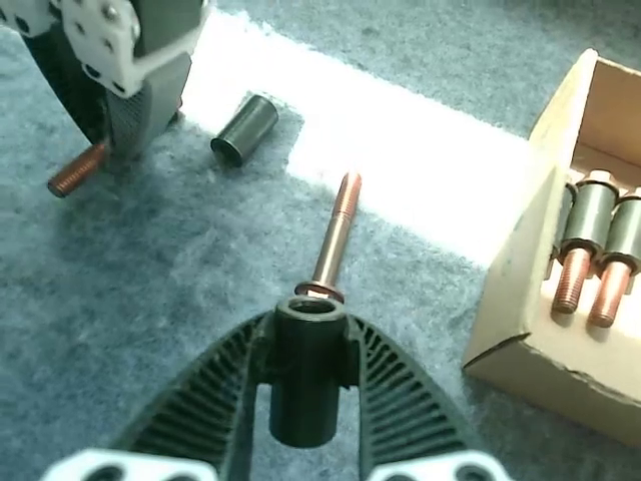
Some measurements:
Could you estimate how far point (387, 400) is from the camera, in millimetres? 92 mm
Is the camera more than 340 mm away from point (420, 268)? no
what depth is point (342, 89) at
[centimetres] 25.0 cm
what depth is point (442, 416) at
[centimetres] 8.7 cm
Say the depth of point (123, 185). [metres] 0.206 m
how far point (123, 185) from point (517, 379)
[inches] 7.2 in
